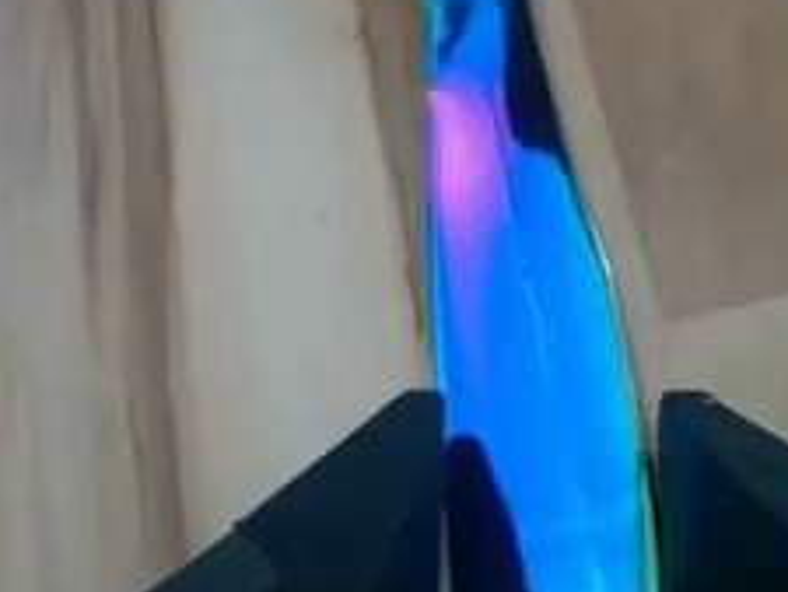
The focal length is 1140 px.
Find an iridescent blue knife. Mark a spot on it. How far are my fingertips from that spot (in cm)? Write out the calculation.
Where the fingertips would meet: pixel (553, 455), depth ~ 11.0 cm
Iridescent blue knife: pixel (551, 513), depth ~ 9.4 cm
Ahead = object depth - fingertip depth = 9.4 - 11.0 = -1.6 cm
Right of the fingertips ~ -0.2 cm
Down from the fingertips ~ 0.2 cm
Straight-line distance = sqrt(ahead**2 + right**2 + down**2) = sqrt((-1.6)**2 + (-0.2)**2 + 0.2**2) = 1.6 cm
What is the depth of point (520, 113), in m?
0.11
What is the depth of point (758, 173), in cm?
10.3
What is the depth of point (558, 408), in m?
0.10
